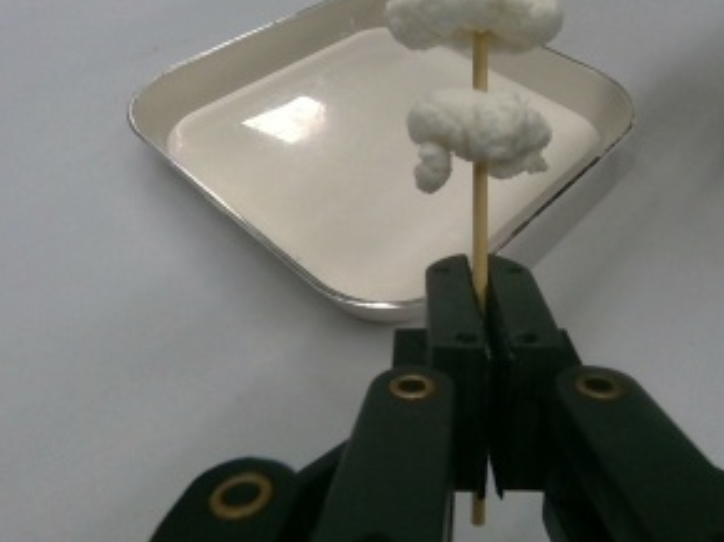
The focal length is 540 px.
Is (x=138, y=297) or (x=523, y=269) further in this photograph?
(x=138, y=297)

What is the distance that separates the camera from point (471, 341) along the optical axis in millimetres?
79

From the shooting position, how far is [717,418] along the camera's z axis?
0.138 m

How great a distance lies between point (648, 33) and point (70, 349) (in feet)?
0.960

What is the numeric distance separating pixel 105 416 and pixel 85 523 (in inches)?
1.05

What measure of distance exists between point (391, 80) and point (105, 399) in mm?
168

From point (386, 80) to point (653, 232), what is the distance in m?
0.129

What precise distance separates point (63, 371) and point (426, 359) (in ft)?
0.400

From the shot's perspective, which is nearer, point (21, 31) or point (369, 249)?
point (369, 249)

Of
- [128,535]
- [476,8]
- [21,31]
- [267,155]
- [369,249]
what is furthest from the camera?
[21,31]

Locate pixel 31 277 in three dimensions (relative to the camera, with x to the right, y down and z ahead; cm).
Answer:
(-10.3, 0.2, 18.1)

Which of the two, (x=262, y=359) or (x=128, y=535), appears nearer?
(x=128, y=535)

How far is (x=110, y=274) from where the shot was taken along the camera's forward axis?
18.0 cm

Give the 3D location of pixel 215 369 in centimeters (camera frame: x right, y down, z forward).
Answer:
(-4.1, 2.8, 15.6)

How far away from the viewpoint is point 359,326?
163 mm

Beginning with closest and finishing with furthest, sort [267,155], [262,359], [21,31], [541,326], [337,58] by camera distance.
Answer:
1. [541,326]
2. [262,359]
3. [267,155]
4. [337,58]
5. [21,31]

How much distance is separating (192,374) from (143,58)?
0.568ft

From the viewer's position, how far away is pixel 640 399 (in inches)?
2.52

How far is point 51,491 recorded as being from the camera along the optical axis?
0.454ft

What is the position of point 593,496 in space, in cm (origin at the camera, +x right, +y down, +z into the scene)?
(2.6, 2.5, 5.8)

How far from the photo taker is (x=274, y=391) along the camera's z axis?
0.151 m

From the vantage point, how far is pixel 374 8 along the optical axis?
0.262 m

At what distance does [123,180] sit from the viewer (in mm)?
208
